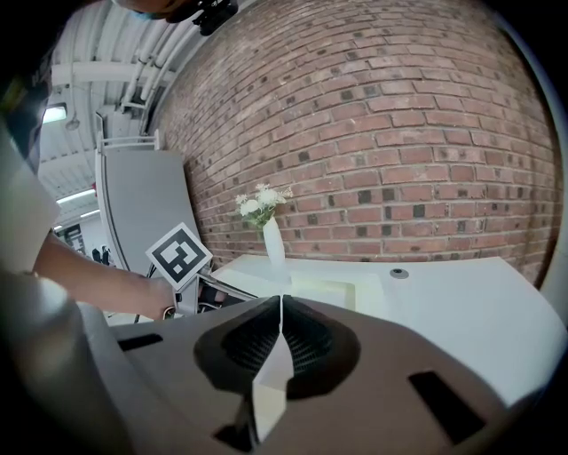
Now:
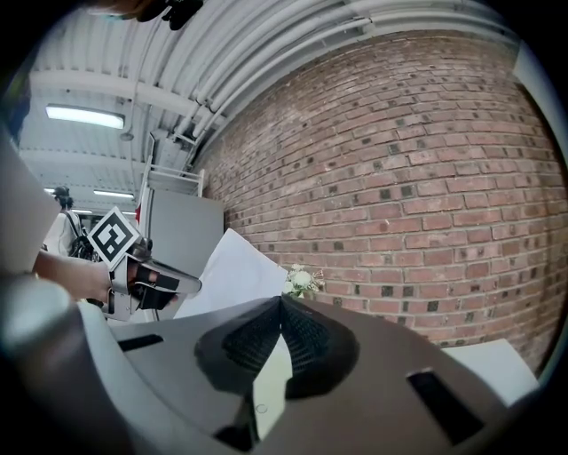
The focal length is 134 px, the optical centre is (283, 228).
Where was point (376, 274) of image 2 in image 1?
[349, 178]
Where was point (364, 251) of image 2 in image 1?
[332, 156]
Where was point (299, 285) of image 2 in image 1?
[266, 204]
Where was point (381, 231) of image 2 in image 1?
[347, 131]
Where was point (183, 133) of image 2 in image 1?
[130, 100]
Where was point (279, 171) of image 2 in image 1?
[232, 99]
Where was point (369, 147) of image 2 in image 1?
[325, 57]
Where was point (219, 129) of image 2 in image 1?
[169, 85]
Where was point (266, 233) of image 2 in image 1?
[228, 167]
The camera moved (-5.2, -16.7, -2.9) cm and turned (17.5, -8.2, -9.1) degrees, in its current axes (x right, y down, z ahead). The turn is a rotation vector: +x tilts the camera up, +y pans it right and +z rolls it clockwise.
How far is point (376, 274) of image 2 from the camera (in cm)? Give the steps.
In image 1: (349, 178)
Lens distortion: too large to triangulate
Depth by eye ≈ 41.6 cm
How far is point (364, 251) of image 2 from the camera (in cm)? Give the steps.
In image 1: (332, 156)
Lens distortion: too large to triangulate
Depth by eye ≈ 45.3 cm
